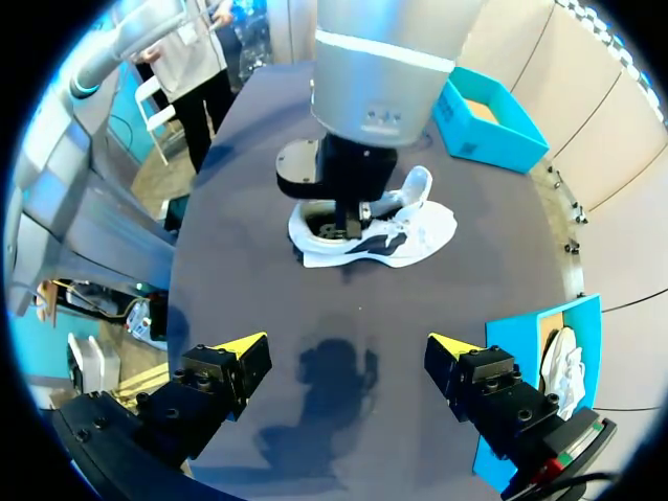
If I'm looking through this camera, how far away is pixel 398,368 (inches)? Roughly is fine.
approx. 13 in
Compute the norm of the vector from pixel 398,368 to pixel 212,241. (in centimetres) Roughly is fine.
approx. 43 cm
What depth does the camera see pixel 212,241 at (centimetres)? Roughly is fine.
approx. 41 cm
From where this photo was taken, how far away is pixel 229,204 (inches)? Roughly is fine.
approx. 17 in
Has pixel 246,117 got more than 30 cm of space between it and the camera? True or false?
true
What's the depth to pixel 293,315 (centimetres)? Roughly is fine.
approx. 36 cm
